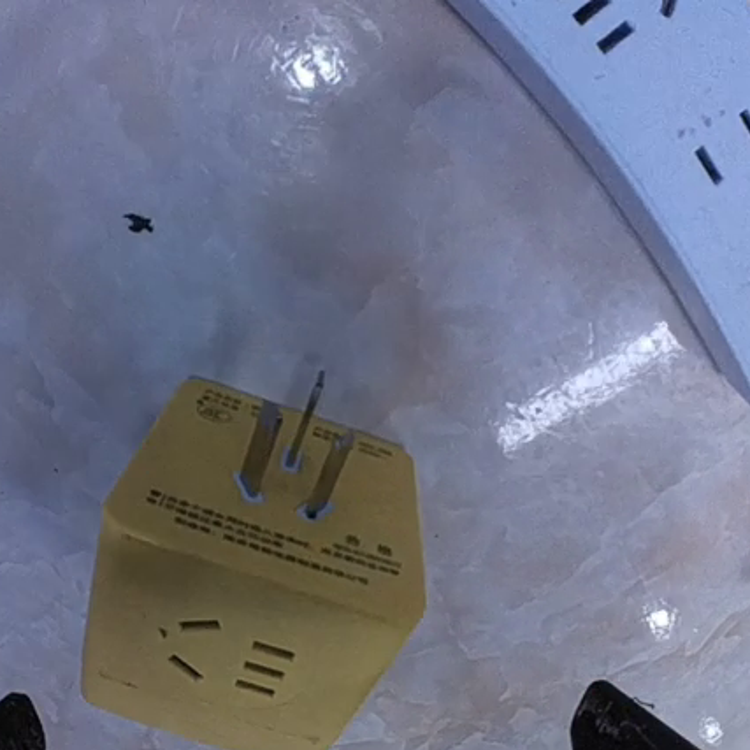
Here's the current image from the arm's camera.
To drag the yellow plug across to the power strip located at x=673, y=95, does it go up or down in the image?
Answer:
Up.
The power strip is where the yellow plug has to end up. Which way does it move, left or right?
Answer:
Right.
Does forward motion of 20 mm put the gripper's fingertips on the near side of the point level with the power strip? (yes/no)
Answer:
Yes.
